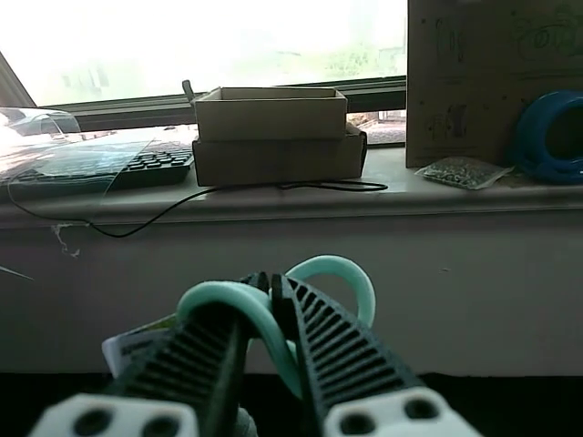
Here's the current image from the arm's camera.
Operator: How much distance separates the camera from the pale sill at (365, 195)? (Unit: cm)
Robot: 37.4cm
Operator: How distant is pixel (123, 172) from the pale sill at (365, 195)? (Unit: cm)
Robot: 24.4cm
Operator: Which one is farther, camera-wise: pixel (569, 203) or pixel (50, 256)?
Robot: pixel (50, 256)
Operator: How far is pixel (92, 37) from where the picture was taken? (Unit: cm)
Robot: 63.8cm
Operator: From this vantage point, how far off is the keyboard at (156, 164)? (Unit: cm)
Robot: 43.0cm
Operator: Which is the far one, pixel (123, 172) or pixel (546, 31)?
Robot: pixel (123, 172)
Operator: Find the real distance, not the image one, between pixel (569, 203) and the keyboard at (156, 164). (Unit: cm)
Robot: 39.5cm
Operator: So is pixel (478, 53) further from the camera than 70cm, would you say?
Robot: no
